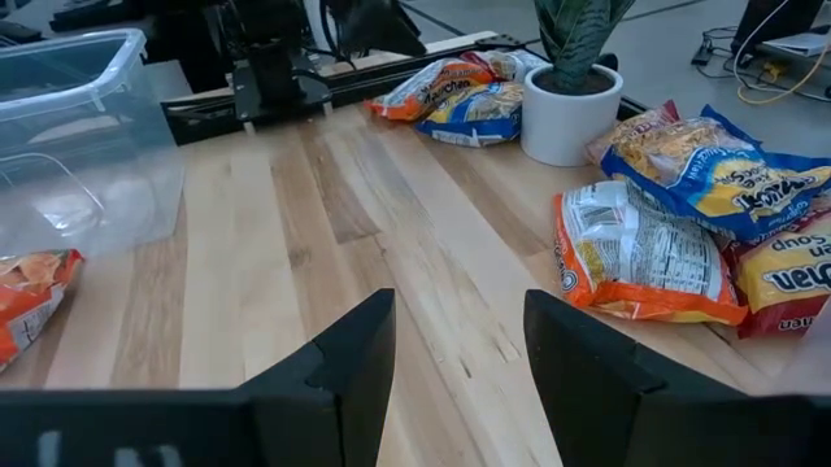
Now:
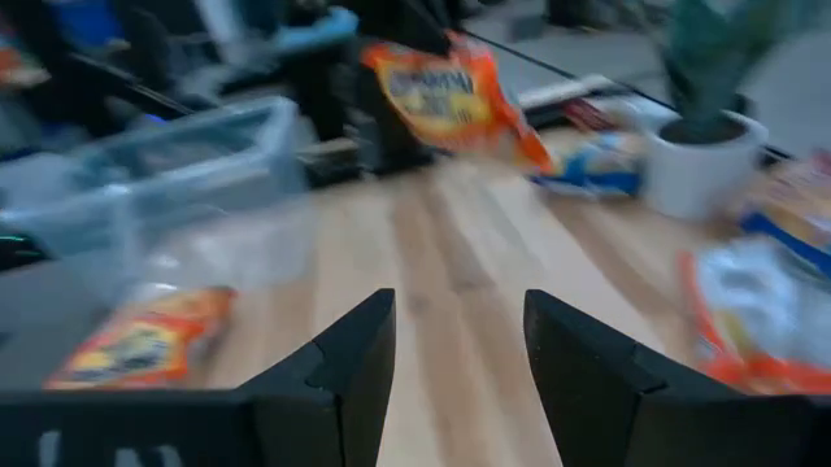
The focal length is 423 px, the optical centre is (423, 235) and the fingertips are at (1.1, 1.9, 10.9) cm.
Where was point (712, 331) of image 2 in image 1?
[575, 264]
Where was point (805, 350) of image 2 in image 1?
[646, 274]
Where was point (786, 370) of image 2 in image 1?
[631, 293]
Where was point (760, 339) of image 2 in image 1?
[613, 267]
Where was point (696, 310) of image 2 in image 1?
[563, 247]
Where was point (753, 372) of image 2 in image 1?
[605, 298]
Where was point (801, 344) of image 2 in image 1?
[643, 269]
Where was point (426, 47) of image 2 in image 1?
out of view
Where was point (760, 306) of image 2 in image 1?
[613, 239]
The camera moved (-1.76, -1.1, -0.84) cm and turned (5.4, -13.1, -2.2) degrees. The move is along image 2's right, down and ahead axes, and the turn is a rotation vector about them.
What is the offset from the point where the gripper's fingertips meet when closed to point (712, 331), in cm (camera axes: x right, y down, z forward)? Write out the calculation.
Match in image 1: (575, 264)
Lens distortion: small, but the point shifts too little to triangulate reliably
Estimated depth ≈ 27.0 cm
Right of the camera ≈ 18.7 cm
Down from the camera ≈ 6.2 cm
From the fingertips = (right, down, depth) - fingertips = (18.7, 6.2, 27.0) - (1.1, 1.9, 10.9) = (17.6, 4.3, 16.1) cm
Between the fingers? no
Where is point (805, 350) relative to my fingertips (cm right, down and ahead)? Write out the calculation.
Match in image 1: (646, 274)
Lens distortion: small, but the point shifts too little to triangulate reliably
Estimated depth ≈ 24.8 cm
Right of the camera ≈ 22.7 cm
Down from the camera ≈ 6.9 cm
From the fingertips = (right, down, depth) - fingertips = (22.7, 6.9, 24.8) - (1.1, 1.9, 10.9) = (21.6, 5.0, 13.9) cm
Between the fingers? no
